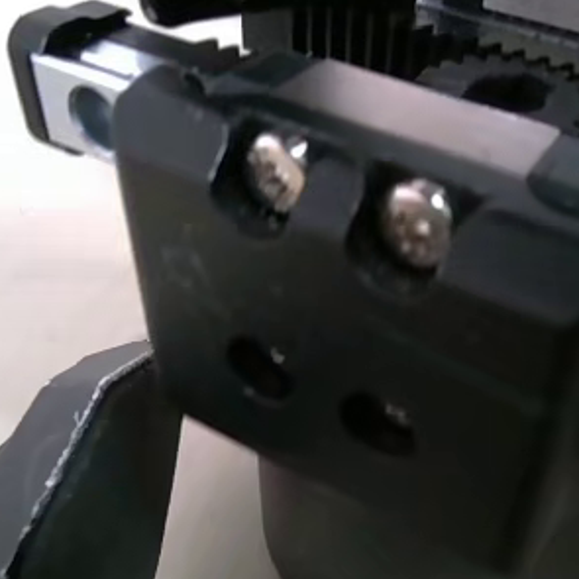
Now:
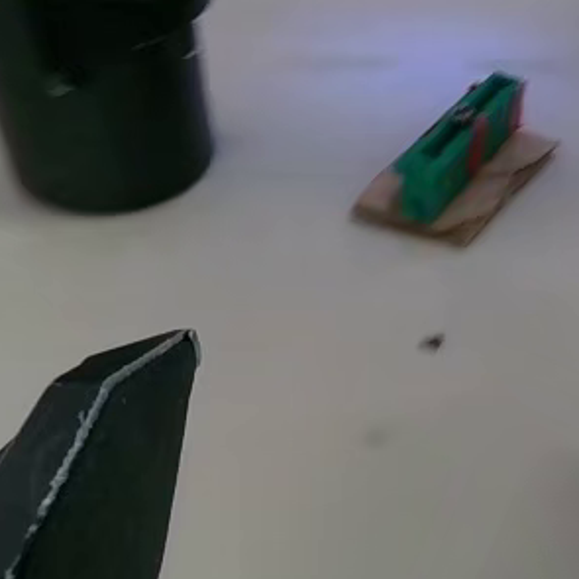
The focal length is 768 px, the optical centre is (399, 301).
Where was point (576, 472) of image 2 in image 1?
out of view
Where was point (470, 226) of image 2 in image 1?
out of view
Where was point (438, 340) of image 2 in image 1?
out of view
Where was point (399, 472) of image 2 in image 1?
out of view
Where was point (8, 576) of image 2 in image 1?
on the gripper
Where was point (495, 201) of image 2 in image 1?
out of view
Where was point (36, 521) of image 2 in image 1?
on the gripper
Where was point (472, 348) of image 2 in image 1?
out of view
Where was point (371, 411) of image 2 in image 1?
out of view
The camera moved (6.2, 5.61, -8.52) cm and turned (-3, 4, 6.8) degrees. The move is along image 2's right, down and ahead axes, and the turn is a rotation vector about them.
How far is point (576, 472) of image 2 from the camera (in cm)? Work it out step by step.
Same point in image 1: out of view, so can't triangulate
Estimated depth: about 11.7 cm
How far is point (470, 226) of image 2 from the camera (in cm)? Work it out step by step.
Same point in image 1: out of view, so can't triangulate
Estimated depth: about 17.0 cm
